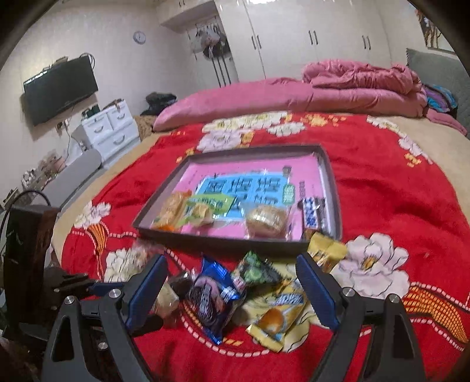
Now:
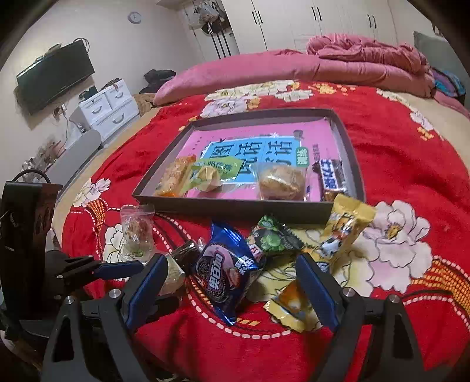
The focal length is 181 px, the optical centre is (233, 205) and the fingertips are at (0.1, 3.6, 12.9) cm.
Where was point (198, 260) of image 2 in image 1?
[190, 288]
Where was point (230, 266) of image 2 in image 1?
[216, 295]
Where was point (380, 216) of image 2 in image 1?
[357, 249]
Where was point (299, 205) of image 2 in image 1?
[279, 244]
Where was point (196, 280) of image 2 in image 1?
[188, 305]
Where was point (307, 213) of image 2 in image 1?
[287, 249]
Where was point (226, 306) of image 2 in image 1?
[213, 328]
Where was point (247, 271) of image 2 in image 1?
[230, 300]
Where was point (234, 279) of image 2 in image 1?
[220, 305]
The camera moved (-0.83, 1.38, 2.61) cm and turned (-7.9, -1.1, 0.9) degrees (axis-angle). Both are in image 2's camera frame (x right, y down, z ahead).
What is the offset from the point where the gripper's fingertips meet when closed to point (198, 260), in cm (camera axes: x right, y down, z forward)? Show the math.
In image 1: (190, 288)
Lens distortion: small
With the camera's turn undone = (190, 288) rotated by (7.9, 1.1, -0.9) degrees = (197, 260)
Parallax in x = 197 − 198 = -1 px, too small to triangulate
Estimated depth ≈ 14.8 cm
Right of the camera = (x − centre x) × depth ÷ focal length = (198 − 233) × 14.8 ÷ 181 = -2.9 cm
Down from the camera = (y − centre y) × depth ÷ focal length = (260 − 205) × 14.8 ÷ 181 = 4.5 cm
Offset = (right, down, depth) − fingertips = (-2.9, 4.5, 14.8) − (0.1, 3.6, 12.9) = (-3.0, 0.9, 1.9) cm
Is that point where the fingertips would close? no
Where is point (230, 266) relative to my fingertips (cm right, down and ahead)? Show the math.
In image 1: (216, 295)
Lens distortion: small
With the camera's turn undone = (216, 295) rotated by (7.9, 1.1, -0.9) degrees = (221, 266)
Parallax in x = 221 − 230 = -9 px, too small to triangulate
Estimated depth ≈ 12.8 cm
Right of the camera ≈ -0.2 cm
Down from the camera ≈ 4.5 cm
Offset = (right, down, depth) − fingertips = (-0.2, 4.5, 12.8) − (0.1, 3.6, 12.9) = (-0.3, 0.9, -0.1) cm
Is that point where the fingertips would close? yes
